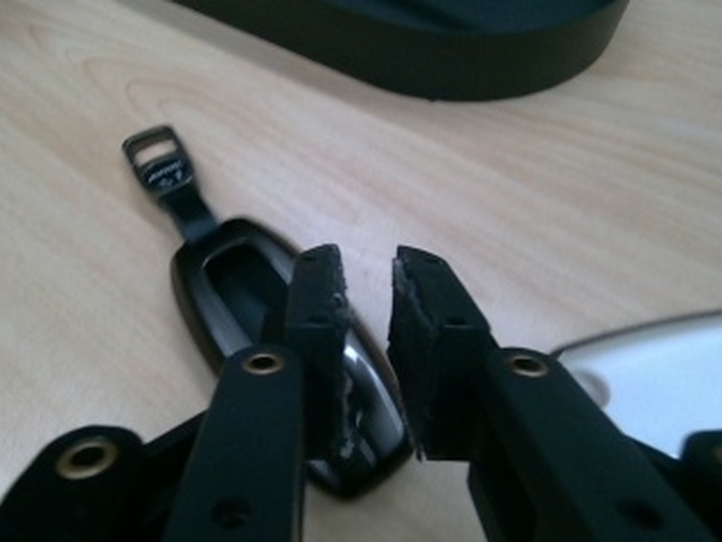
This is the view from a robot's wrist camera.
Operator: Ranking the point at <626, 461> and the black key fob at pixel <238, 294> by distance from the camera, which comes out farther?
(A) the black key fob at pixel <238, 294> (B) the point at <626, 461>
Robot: (A)
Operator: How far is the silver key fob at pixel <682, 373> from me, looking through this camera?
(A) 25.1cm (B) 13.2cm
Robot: (B)
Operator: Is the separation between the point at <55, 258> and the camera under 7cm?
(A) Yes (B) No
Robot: (B)
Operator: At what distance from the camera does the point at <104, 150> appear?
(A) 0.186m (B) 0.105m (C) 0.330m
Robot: (A)
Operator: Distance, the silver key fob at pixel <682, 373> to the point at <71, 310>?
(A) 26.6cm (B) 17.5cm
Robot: (B)
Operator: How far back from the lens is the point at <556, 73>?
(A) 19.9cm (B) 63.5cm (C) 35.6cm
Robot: (A)
